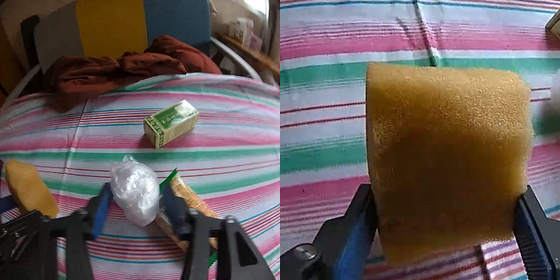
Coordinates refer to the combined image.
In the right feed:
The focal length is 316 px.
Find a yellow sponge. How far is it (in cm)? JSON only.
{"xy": [448, 155], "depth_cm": 9.2}
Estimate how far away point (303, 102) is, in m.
0.154
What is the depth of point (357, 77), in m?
0.169
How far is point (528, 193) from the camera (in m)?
0.104
